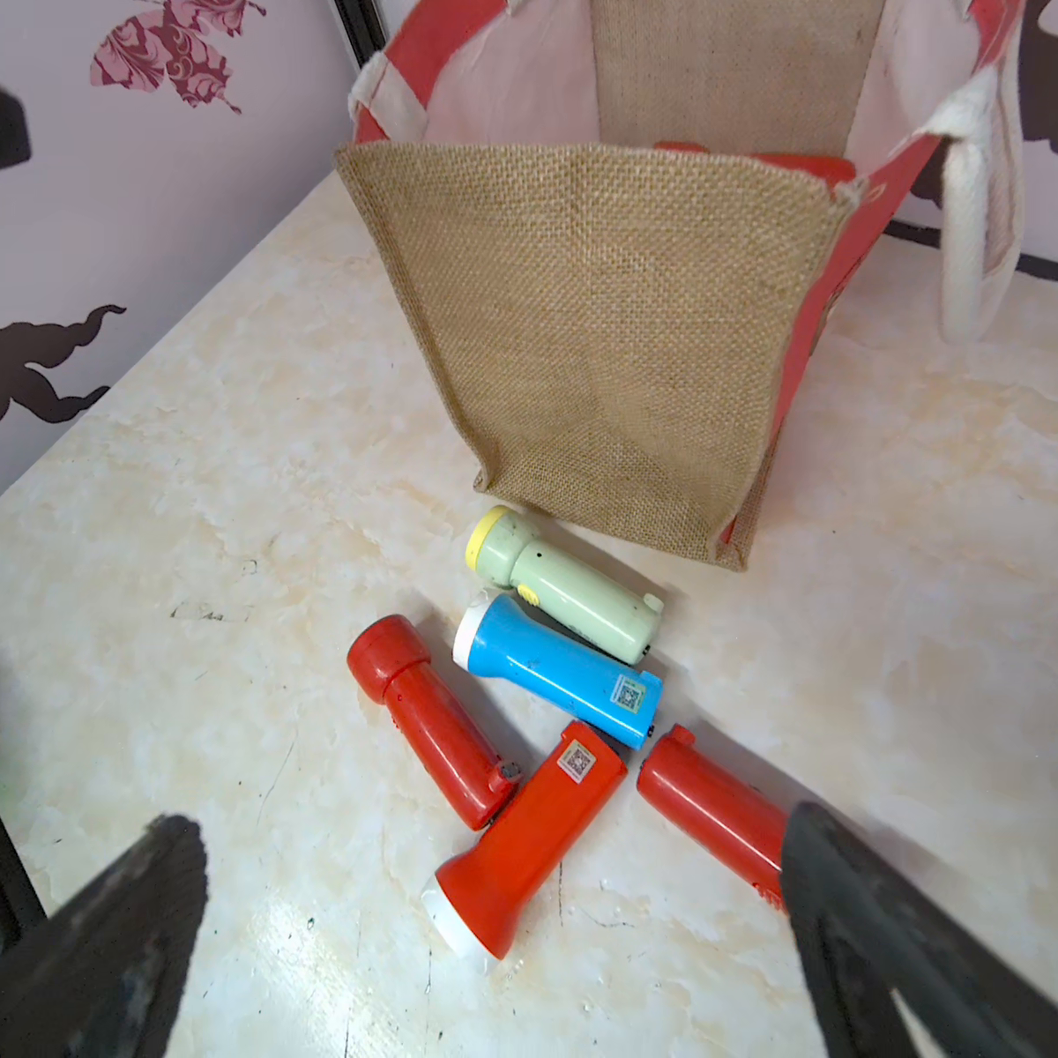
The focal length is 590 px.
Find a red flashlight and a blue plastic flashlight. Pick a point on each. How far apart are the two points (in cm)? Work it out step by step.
Red flashlight: at (392, 670), depth: about 34.8 cm
Blue plastic flashlight: at (504, 644), depth: about 33.8 cm
Difference in the image plane: about 6.7 cm
Depth difference = 34.8 - 33.8 = 1.0 cm
Total distance = sqrt(difference in the image plane^2 + depth difference^2) = sqrt(6.7^2 + 1.0^2) = 6.8 cm
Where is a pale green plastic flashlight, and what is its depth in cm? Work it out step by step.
Position in the image: (516, 560)
Edges: (474, 531), (652, 637)
Size in the image = sqrt((652 - 474)^2 + (637 - 531)^2) = 207 px
True size: about 12.0 cm
Distance = focal length * true size / size in the image = 590 * 12.0 / 207 = 34.2 cm
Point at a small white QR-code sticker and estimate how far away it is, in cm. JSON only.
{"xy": [575, 762], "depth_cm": 31.1}
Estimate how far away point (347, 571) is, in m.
0.43
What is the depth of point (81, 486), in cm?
54.3
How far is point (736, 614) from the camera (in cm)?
35.4
